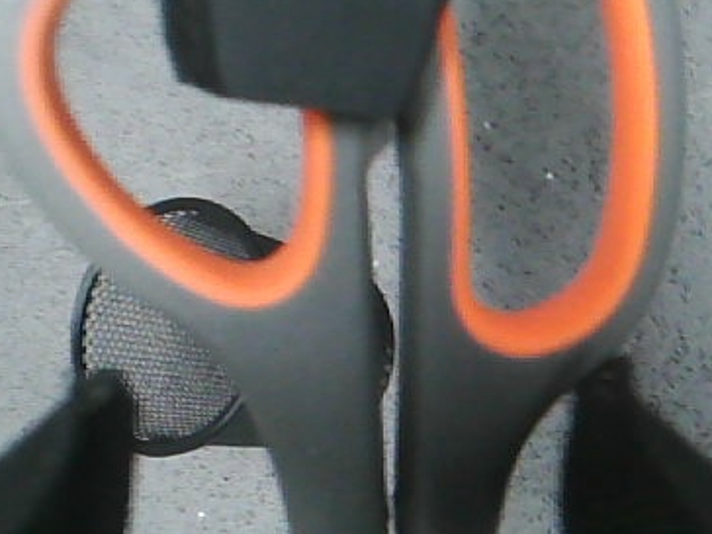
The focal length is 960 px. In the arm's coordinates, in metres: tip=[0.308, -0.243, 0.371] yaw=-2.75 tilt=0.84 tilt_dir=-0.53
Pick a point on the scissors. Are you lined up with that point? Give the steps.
Scissors: at (372, 327)
Spot straight below the gripper: (350, 442)
Gap right in the picture ≈ 0.004 m
Gap up in the picture ≈ 0.013 m
Picture right, in the arm's axes = (cos(yaw), sin(yaw)) = (cos(-2.75), sin(-2.75)) = (-0.924, -0.382)
Picture up, in the arm's axes = (-sin(yaw), cos(yaw)) = (0.382, -0.924)
Move = gap right * picture right + gap up * picture up = 0.004 * (-0.924, -0.382) + 0.013 * (0.382, -0.924) = (0.001, -0.014) m
Goal = tip + move = (0.308, -0.243) + (0.001, -0.014) = (0.309, -0.257) m
Length of the move = sqrt(0.001^2 + (-0.014)^2) = 0.014 m
Lined up (within 0.02 m)? 0.014 < 0.02, so yes
